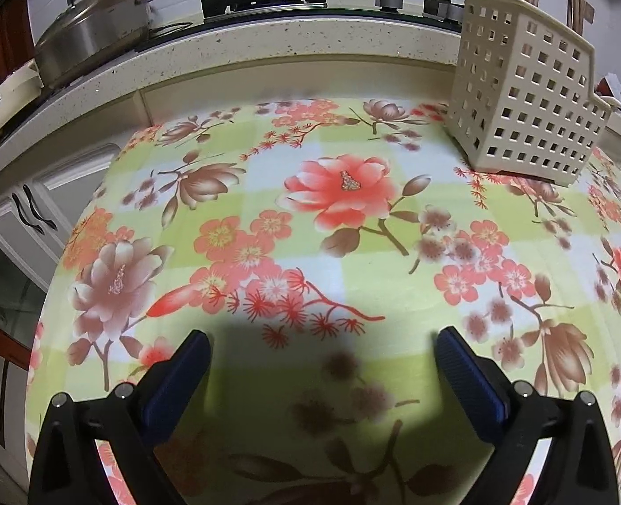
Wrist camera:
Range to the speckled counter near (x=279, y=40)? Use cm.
20.1 cm

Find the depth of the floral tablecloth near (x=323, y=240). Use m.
0.150 m

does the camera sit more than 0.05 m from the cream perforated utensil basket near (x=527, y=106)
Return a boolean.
true

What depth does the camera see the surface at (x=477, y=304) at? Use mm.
120 mm

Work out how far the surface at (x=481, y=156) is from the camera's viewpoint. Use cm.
17.3 cm

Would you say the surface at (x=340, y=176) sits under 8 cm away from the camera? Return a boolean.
false

